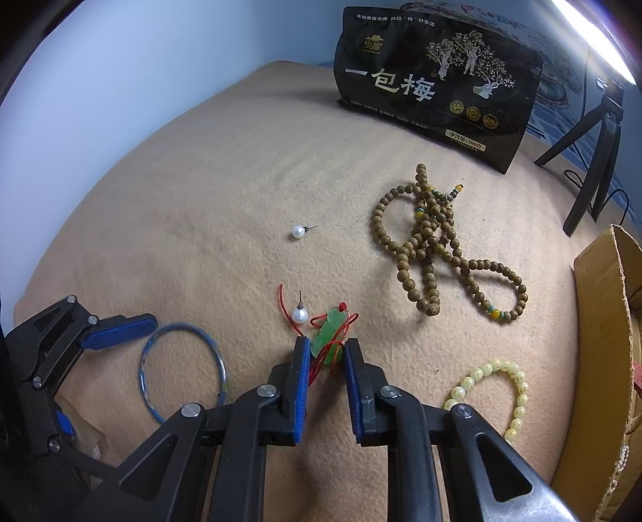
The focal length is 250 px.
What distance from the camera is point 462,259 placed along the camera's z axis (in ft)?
0.455

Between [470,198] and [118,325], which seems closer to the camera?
[118,325]

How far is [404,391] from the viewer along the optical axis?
0.079m

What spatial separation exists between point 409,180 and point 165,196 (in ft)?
0.774

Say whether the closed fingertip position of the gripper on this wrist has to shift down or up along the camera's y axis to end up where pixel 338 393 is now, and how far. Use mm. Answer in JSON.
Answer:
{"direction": "down", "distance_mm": 22}

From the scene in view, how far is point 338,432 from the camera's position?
4.21 inches

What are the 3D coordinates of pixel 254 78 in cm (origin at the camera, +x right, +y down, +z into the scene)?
(-14.1, -41.3, 37.0)

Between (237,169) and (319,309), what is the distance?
16.3 cm

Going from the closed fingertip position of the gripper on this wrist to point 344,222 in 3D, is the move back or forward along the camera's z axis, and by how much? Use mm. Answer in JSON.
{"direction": "forward", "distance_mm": 41}

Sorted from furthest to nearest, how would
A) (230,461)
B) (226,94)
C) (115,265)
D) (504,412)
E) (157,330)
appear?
(226,94)
(115,265)
(157,330)
(504,412)
(230,461)

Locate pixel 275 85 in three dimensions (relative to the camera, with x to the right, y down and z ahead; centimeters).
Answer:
(-8.6, -34.8, 33.8)

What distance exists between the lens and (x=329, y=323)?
13.2cm

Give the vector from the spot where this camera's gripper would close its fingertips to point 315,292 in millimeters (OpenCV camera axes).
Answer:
(-5, -29, 16)

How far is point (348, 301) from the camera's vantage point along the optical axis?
0.141m

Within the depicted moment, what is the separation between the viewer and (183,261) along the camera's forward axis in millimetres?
164

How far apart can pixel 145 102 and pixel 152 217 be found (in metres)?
0.294

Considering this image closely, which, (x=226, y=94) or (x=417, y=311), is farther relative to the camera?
(x=226, y=94)

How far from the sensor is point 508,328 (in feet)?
0.404

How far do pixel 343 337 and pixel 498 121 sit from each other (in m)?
0.254

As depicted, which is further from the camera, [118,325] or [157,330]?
[157,330]

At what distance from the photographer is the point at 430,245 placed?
0.468 ft

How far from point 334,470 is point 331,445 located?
1.5 centimetres

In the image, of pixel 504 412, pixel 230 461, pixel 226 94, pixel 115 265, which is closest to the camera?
pixel 230 461

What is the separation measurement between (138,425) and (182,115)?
0.468 m

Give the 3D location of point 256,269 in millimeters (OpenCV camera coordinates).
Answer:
(-43, -6, 156)

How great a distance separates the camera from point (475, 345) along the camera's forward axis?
12.1cm

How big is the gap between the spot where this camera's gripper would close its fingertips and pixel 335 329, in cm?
1.1
